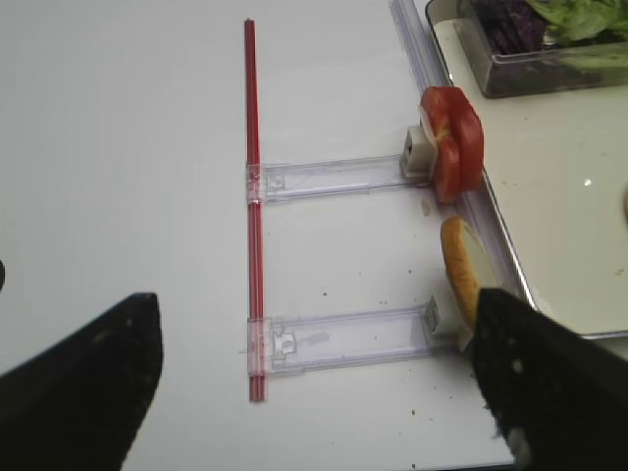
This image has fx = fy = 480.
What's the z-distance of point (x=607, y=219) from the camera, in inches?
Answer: approximately 14.6 in
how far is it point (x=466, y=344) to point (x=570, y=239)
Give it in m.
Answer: approximately 0.126 m
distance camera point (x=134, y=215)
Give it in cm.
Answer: approximately 39.7 cm
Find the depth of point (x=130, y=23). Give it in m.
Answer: approximately 0.539 m
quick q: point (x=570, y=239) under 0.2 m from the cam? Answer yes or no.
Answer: no
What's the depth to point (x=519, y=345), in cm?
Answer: approximately 9.7 cm
